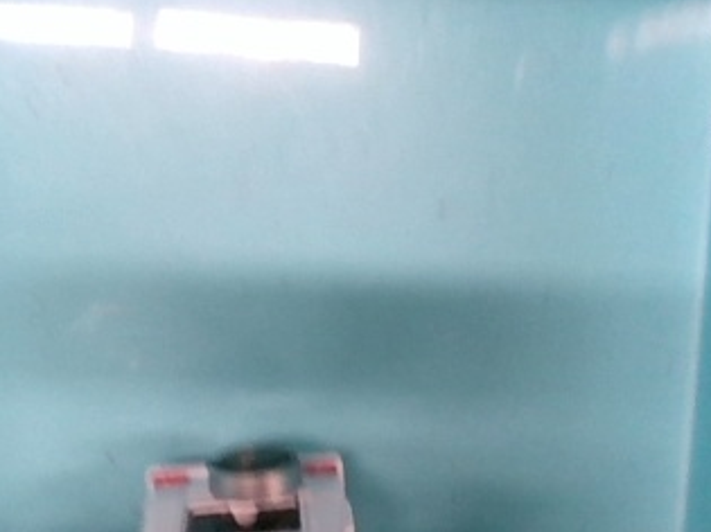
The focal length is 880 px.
<question>I want to know how far the spot at (294,260) is from the spot at (95,499).
[A] 3.3 inches
[B] 1.8 inches
[C] 6.2 inches</question>
<answer>[A]</answer>
<question>Give the depth of the spot at (174,262) relative to the camera.
[A] 4.3 inches
[B] 8.9 inches</question>
<answer>[B]</answer>
<question>Range to the spot at (192,134)?
[A] 13.1 inches
[B] 8.8 inches
[C] 19.6 inches</question>
<answer>[B]</answer>
<question>From the camera, how far is the spot at (95,499)?
[A] 9.0 inches
[B] 5.7 inches</question>
<answer>[A]</answer>
